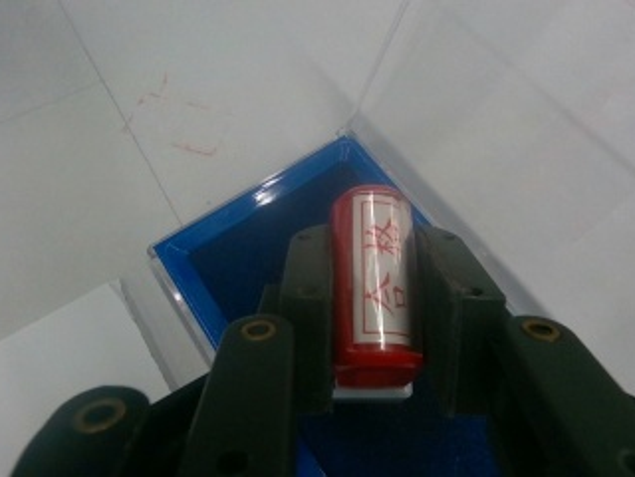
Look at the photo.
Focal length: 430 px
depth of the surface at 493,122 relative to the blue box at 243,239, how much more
1.5 inches
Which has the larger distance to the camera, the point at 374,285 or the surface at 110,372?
The surface at 110,372
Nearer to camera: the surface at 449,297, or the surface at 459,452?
The surface at 449,297
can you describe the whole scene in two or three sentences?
a dark gripper holds a small red cylinder with a white label between its jaws. below it is a blue tray or box with clear plastic edges, sitting on a pale surface. there are faint reddish marks on the surface near the tray, and a white flat piece at the lower left.
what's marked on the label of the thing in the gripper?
red chinese-looking characters inside a thin red rectangular border.
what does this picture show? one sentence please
a dark gripper is holding a small red cylinder with a white label over a blue tray.
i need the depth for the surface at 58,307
6.2 inches
